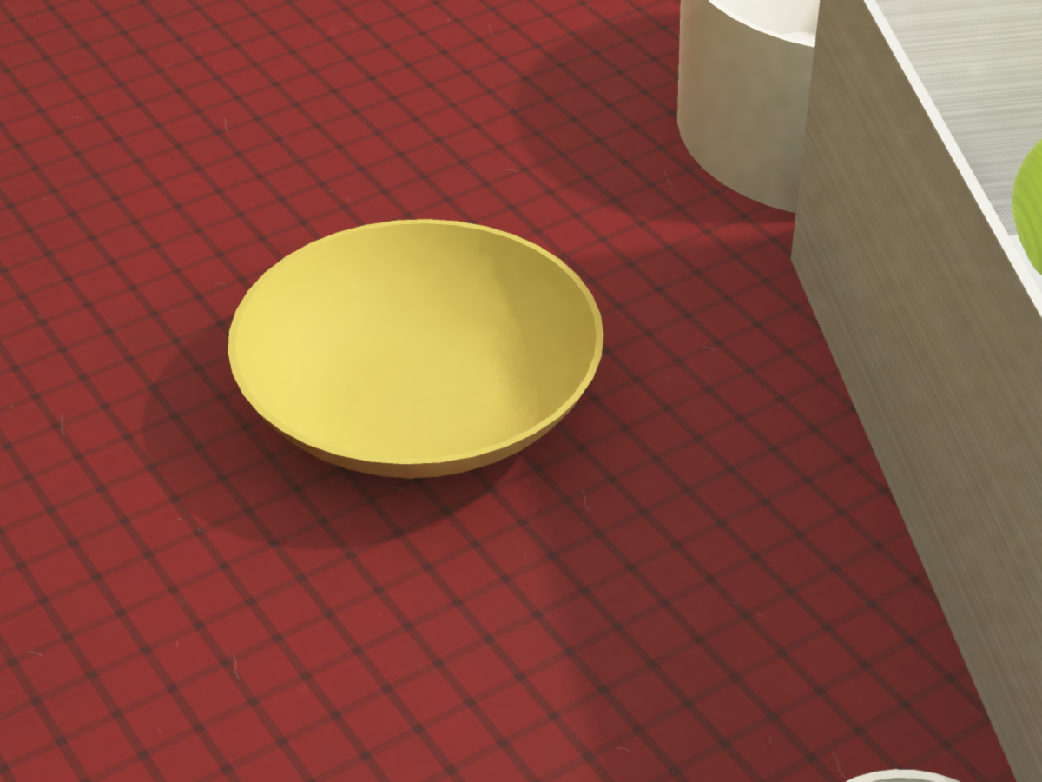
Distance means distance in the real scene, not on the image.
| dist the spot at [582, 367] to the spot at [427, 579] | 4.6 inches |
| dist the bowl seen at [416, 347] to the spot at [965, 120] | 10.4 inches |
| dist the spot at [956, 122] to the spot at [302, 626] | 14.6 inches |
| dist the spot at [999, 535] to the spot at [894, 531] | 4.1 inches |
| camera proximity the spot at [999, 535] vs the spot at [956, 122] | the spot at [999, 535] |
